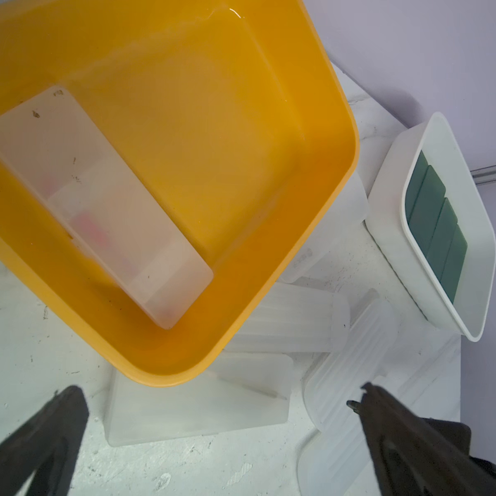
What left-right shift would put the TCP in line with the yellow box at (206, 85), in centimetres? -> left 2.5 centimetres
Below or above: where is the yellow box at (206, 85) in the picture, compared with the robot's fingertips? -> above
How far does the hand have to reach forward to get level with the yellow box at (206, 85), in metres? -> 0.291 metres
